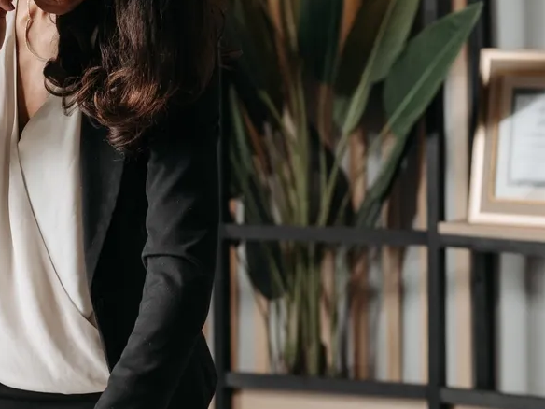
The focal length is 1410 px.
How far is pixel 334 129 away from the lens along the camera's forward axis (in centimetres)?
328

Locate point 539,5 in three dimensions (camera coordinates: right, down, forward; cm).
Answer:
(58, -43, 314)

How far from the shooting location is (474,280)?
3.13 m

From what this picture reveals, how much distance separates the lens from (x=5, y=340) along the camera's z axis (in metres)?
1.78

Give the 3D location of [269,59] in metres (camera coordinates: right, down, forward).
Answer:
(-0.01, -0.32, 3.14)

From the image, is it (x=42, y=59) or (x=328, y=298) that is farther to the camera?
(x=328, y=298)

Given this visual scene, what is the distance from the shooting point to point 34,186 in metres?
1.77

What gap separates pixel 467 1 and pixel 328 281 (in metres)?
0.73

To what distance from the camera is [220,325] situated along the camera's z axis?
3191mm

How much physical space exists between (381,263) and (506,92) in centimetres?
52

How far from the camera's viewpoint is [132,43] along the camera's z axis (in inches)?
67.2

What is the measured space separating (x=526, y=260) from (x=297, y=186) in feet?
1.77

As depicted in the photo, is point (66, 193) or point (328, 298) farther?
point (328, 298)

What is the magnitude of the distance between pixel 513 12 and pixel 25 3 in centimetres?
156

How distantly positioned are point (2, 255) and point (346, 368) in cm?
169

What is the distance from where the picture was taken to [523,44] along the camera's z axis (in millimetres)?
3153

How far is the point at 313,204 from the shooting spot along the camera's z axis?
3.22 m

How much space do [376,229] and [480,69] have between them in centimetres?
40

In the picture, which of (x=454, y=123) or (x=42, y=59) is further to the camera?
(x=454, y=123)

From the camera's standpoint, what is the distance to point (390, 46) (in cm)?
303

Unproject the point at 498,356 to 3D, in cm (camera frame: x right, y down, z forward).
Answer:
(51, 34, 322)
